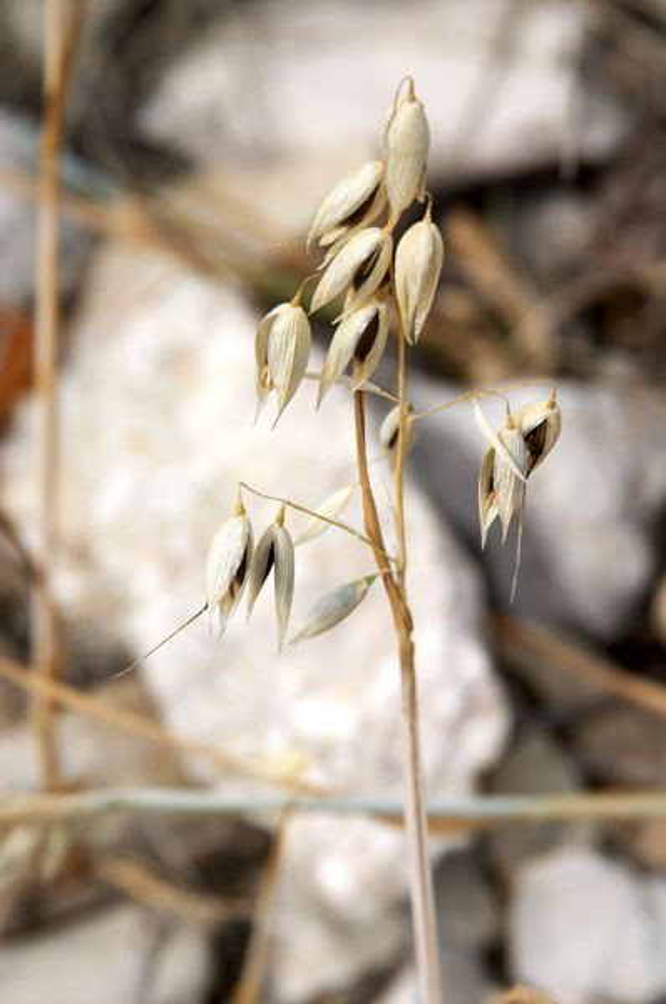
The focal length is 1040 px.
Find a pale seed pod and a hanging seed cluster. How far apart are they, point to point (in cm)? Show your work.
Pale seed pod: at (283, 571), depth ≈ 16.3 cm
Hanging seed cluster: at (357, 358), depth ≈ 16.1 cm
Difference in the image plane ≈ 3.5 cm
Depth difference = 16.3 - 16.1 = 0.2 cm
Straight-line distance = sqrt(difference in the image plane^2 + depth difference^2) = sqrt(3.5^2 + 0.2^2) = 3.5 cm
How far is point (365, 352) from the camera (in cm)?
15.9
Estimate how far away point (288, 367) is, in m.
0.160
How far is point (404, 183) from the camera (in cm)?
15.0
